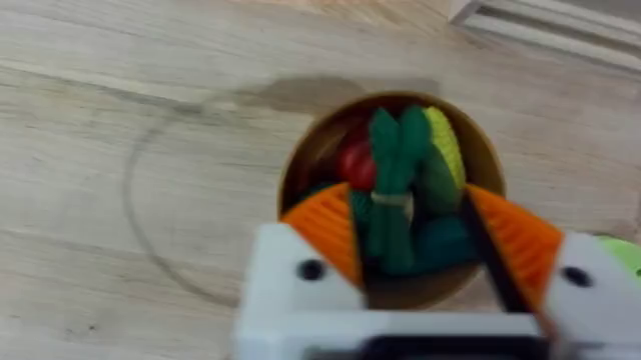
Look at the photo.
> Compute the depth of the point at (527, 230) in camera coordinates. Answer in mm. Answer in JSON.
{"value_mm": 137}
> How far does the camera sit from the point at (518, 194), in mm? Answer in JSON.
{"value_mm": 321}
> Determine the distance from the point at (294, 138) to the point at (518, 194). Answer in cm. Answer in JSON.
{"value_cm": 20.2}
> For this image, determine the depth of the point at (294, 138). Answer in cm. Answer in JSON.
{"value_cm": 31.3}
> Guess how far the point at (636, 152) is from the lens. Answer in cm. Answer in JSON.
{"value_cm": 31.9}
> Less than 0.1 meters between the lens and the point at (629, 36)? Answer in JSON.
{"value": false}
